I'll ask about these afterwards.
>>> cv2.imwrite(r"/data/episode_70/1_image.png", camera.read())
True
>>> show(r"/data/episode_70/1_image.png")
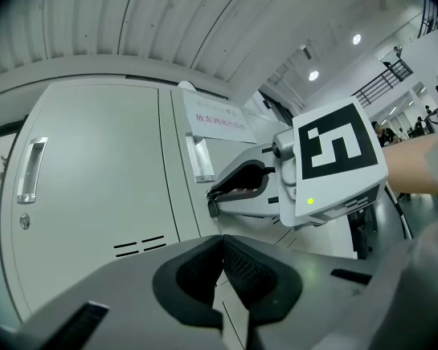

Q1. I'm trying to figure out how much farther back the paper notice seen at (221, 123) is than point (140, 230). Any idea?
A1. 18 cm behind.

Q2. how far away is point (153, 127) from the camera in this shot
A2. Roughly 21 cm from the viewpoint.

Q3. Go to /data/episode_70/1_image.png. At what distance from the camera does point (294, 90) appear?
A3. About 408 cm from the camera.

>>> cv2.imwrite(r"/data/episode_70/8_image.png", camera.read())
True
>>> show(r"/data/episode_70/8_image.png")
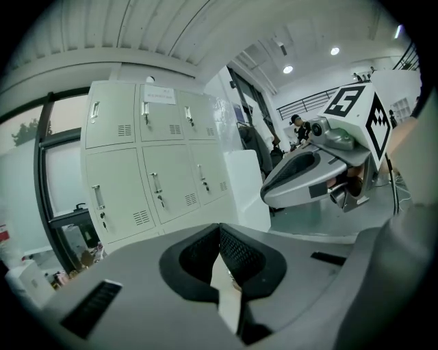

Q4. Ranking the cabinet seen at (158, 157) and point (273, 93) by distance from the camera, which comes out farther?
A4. Point (273, 93) is further.

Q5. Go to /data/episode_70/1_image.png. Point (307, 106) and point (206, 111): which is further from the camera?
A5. Looks like point (307, 106).

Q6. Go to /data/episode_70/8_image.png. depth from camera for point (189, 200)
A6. Point (189, 200) sits about 64 cm away.

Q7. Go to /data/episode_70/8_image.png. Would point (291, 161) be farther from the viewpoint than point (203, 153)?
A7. No

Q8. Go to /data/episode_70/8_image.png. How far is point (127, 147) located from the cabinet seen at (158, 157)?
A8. I'd say 18 cm.

